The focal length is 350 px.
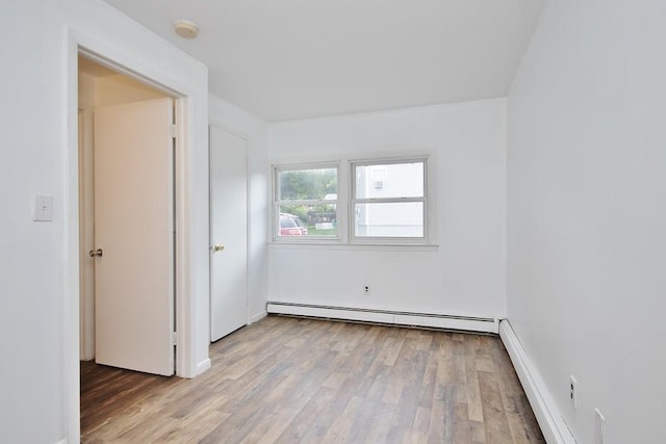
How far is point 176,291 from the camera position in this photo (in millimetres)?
2650

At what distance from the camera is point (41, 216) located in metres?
1.67

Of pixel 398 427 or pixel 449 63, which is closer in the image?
pixel 398 427

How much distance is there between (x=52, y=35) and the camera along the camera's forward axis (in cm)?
172

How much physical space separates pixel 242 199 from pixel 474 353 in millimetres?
2818

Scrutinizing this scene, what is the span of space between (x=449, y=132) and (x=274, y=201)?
2251 millimetres

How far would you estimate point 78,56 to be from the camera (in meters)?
1.93

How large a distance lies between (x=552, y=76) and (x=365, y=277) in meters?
2.73

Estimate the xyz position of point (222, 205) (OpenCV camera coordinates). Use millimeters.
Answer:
(-1137, -171, 3570)

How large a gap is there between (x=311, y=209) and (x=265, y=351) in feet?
6.02

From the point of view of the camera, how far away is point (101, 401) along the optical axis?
228 cm

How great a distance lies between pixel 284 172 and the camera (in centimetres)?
451

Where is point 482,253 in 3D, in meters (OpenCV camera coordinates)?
(1.58, 0.33, 3.67)

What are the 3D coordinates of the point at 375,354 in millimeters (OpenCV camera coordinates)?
(379, 1188, 3129)

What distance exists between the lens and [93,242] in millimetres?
2934

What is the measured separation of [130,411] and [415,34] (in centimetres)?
306

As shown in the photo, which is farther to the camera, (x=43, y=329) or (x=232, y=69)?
(x=232, y=69)

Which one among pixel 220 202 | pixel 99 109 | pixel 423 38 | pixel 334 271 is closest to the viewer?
pixel 423 38

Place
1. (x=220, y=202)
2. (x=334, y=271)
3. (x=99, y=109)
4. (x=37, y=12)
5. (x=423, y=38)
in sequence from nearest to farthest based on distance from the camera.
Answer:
1. (x=37, y=12)
2. (x=423, y=38)
3. (x=99, y=109)
4. (x=220, y=202)
5. (x=334, y=271)

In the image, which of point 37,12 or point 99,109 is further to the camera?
point 99,109

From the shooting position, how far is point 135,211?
8.87 feet

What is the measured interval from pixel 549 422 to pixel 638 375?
94 centimetres

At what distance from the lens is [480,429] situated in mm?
1984
